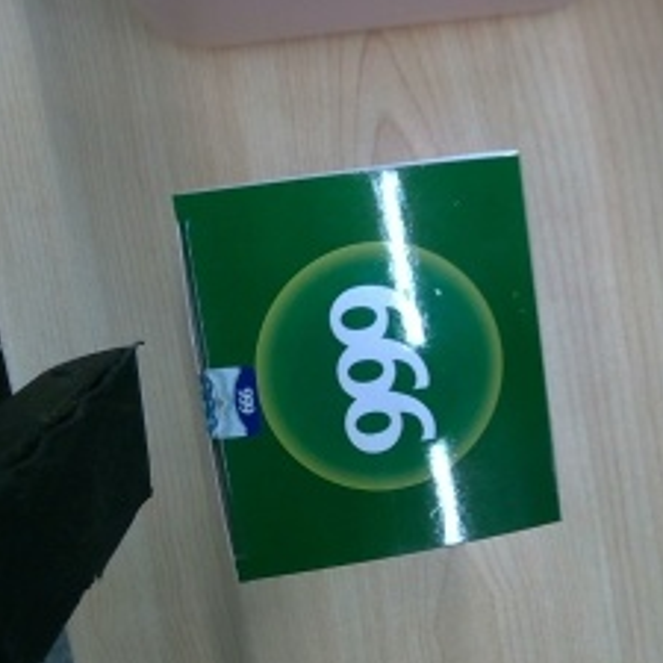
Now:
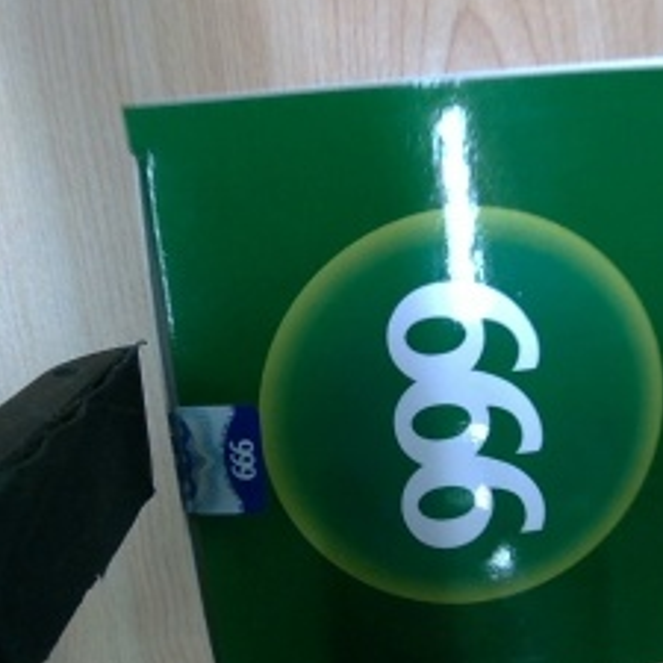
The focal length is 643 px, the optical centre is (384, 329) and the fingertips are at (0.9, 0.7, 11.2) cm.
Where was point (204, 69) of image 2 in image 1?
[201, 166]
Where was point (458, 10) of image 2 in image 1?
[379, 120]
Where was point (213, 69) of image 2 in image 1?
[207, 166]
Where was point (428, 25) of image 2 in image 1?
[358, 129]
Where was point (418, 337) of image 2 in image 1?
[348, 319]
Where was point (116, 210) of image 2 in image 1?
[139, 268]
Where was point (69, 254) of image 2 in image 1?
[103, 302]
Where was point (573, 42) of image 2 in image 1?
[462, 138]
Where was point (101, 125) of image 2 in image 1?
[128, 209]
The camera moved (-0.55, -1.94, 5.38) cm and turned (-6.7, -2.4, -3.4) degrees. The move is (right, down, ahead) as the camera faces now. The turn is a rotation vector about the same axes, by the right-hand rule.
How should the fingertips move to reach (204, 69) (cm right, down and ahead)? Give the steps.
Match in image 1: (201, 166)
Lens distortion: small
With the camera's turn undone = (201, 166) rotated by (6.7, 2.4, 3.4) degrees = (236, 75)
Parallax in x = 236 - 204 = 32 px
Pixels from centre = 236 - 384 = -148 px
Depth = (focal length * move right - pixels from centre * move ahead) / parallax = (643 * (-0.55) - (-148) * 5.38) / 32 = (-353.65 - (-796.24)) / 32 = 442.59 / 32 = 13.8 cm
Right of the camera = (x - centre x) * depth / focal length = (204 - 384) * 13.8 / 643 = -3.9 cm
Down from the camera = (y - centre y) * depth / focal length = (69 - 329) * 13.8 / 643 = -5.6 cm
Offset = (right, down, depth) - fingertips = (-3.9, -5.6, 13.8) - (0.9, 0.7, 11.2) = (-4.8, -6.3, 2.6) cm
Between the fingers? no
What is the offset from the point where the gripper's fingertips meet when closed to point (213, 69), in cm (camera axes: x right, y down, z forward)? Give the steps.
Match in image 1: (207, 166)
Lens distortion: small
With the camera's turn undone = (207, 166) rotated by (6.7, 2.4, 3.4) degrees = (242, 75)
Parallax in x = 242 - 213 = 29 px
Pixels from centre = 242 - 384 = -142 px
Depth = (focal length * move right - pixels from centre * move ahead) / parallax = (643 * (-0.55) - (-142) * 5.38) / 29 = (-353.65 - (-763.96)) / 29 = 410.31 / 29 = 14.1 cm
Right of the camera = (x - centre x) * depth / focal length = (213 - 384) * 14.1 / 643 = -3.7 cm
Down from the camera = (y - centre y) * depth / focal length = (69 - 329) * 14.1 / 643 = -5.7 cm
Offset = (right, down, depth) - fingertips = (-3.7, -5.7, 14.1) - (0.9, 0.7, 11.2) = (-4.6, -6.4, 2.9) cm
Between the fingers? no
